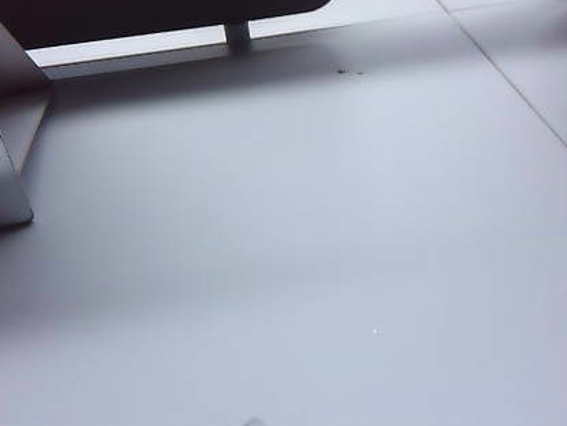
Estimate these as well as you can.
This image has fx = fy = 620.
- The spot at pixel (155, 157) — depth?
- 437 mm.
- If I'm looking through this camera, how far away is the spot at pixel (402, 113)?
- 451 mm.
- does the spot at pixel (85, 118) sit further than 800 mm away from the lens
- No.
